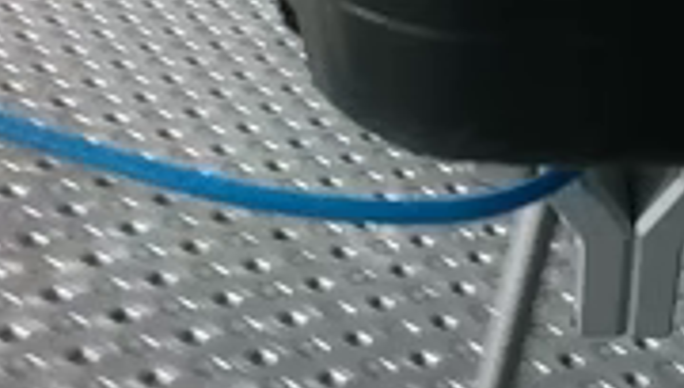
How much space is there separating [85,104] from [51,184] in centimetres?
5.7

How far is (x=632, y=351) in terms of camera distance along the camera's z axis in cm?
34.0

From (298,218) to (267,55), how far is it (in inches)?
5.18

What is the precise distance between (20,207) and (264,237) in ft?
0.24

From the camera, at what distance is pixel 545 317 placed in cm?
35.1

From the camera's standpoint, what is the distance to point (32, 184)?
0.38m

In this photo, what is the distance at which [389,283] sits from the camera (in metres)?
0.36

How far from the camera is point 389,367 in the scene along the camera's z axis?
325mm

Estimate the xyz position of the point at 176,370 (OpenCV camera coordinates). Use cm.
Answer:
(-4.3, 4.6, 31.3)

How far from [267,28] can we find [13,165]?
157 mm

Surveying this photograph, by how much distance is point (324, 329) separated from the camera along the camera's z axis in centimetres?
33.5

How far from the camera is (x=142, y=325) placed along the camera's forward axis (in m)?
0.33

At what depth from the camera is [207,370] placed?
1.044 feet

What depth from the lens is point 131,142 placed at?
0.42 meters

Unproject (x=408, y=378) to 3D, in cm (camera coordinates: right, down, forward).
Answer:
(1.8, 5.1, 32.0)

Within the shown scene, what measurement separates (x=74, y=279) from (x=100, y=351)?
34 millimetres

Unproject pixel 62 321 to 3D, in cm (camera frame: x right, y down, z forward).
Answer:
(-7.4, 3.5, 32.8)
